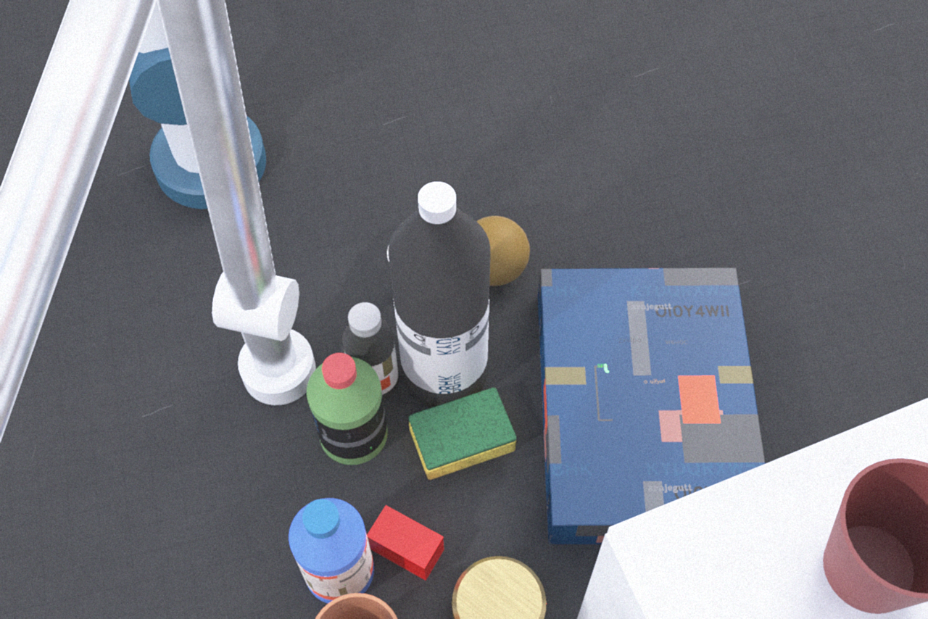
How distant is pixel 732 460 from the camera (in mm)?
1039

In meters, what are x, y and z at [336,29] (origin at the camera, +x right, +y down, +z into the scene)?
(-0.161, -0.352, 1.388)

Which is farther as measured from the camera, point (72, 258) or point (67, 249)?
point (72, 258)

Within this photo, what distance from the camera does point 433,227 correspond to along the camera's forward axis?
2.921ft

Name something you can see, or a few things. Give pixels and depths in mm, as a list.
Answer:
- bottle [348,409]: 1006 mm

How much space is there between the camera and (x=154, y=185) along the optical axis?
1.27 metres

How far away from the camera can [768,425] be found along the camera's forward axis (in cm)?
111.8

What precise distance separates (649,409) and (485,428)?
160 mm

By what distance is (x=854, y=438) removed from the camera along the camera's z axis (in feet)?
2.59

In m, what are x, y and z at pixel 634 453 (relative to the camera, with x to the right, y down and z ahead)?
(0.160, 0.136, 1.043)

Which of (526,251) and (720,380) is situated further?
(526,251)

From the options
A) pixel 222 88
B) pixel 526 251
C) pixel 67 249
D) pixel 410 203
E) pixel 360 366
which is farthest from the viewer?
pixel 410 203

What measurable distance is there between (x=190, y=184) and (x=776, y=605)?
787 millimetres

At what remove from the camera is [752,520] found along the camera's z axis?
0.76 m

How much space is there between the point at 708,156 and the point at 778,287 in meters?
0.19

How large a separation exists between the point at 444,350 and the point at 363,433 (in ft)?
0.37

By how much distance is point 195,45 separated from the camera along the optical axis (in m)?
0.75

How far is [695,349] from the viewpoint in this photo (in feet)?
3.60
